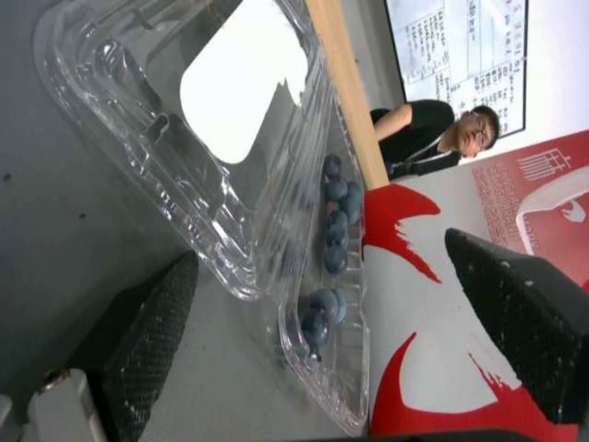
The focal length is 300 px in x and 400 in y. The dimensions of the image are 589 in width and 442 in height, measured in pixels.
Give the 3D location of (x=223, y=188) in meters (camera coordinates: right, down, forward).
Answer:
(-0.034, -0.013, 0.143)

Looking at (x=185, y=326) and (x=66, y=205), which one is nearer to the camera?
(x=66, y=205)

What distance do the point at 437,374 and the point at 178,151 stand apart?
0.857ft

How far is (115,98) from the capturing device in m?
0.099

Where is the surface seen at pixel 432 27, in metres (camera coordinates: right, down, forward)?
(1.048, -1.130, 2.265)

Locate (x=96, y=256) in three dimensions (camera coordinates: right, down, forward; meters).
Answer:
(-0.058, 0.007, 0.086)

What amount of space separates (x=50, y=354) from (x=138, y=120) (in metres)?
0.062

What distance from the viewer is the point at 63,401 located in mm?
60

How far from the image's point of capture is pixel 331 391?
21.0 centimetres

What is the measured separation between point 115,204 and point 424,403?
273 millimetres

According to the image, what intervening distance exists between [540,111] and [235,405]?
3.315 m

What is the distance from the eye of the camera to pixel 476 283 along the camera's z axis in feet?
0.333

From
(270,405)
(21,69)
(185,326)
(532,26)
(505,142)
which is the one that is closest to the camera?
(21,69)

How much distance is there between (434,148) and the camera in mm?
1780

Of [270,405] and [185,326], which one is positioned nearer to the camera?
[185,326]

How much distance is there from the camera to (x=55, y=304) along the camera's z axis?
0.076 meters

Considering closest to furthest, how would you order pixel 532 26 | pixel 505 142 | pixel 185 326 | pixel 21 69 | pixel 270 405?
pixel 21 69 < pixel 185 326 < pixel 270 405 < pixel 532 26 < pixel 505 142

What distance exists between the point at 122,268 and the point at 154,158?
0.033 meters

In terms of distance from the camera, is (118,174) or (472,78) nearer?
(118,174)

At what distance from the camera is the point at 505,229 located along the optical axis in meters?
0.293

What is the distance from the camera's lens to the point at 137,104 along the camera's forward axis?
107 mm

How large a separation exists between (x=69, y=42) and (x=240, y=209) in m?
0.083

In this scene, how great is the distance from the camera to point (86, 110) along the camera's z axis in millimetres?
90
